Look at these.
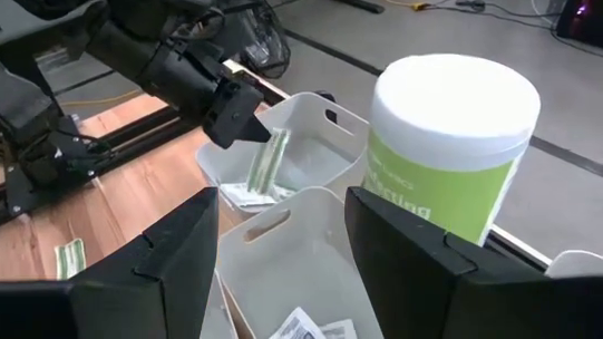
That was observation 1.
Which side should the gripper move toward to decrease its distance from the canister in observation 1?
right
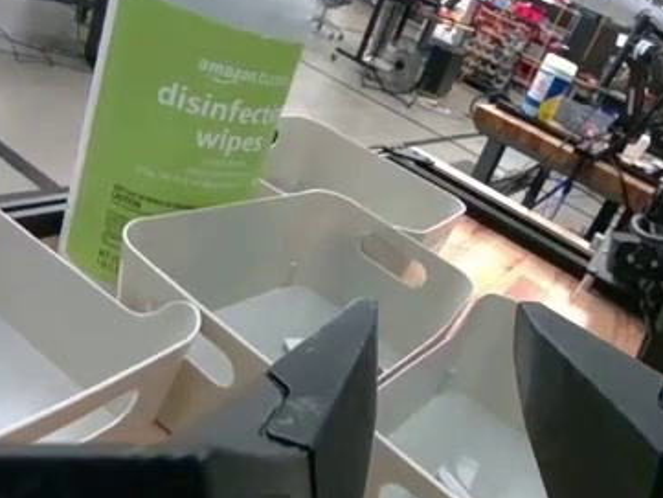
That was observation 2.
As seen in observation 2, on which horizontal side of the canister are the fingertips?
right
